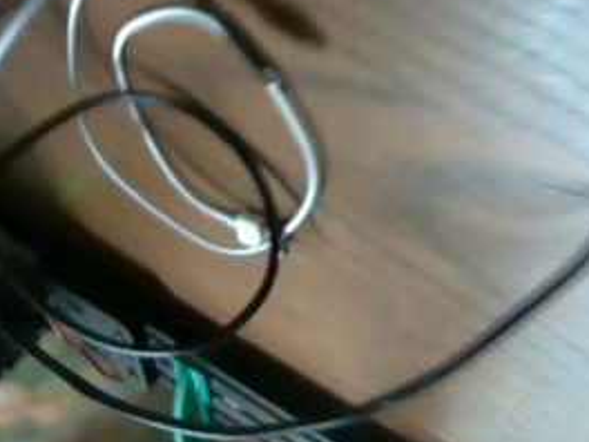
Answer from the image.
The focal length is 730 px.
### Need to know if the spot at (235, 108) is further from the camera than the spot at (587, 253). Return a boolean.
true

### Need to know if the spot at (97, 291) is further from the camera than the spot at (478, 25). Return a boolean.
true

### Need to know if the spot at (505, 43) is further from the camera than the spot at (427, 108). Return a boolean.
false

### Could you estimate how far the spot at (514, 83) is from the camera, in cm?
19.4

